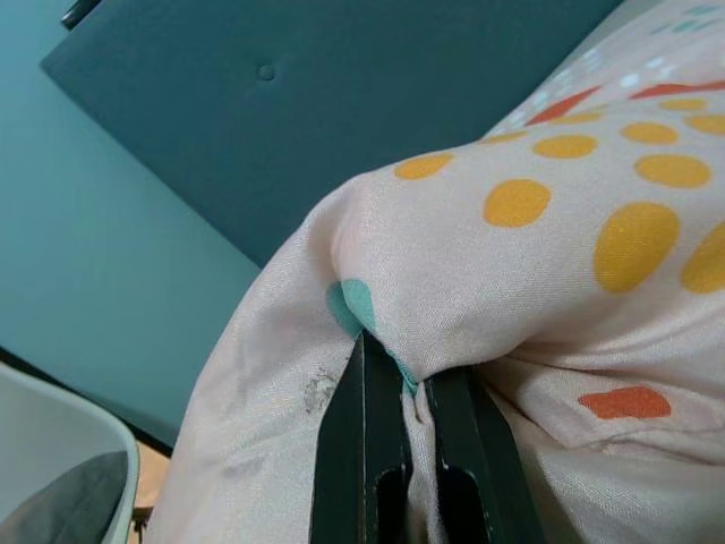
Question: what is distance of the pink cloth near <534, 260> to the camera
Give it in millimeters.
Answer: Approx. 77 mm

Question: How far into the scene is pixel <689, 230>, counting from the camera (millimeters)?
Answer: Approx. 79 mm

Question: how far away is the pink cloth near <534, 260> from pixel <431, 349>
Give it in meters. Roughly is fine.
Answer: Approx. 0.02 m

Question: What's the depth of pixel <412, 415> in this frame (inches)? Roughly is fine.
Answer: Approx. 3 in

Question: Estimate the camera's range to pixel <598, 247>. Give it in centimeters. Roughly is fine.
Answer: Approx. 8 cm

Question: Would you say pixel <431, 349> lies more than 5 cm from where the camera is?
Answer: Yes

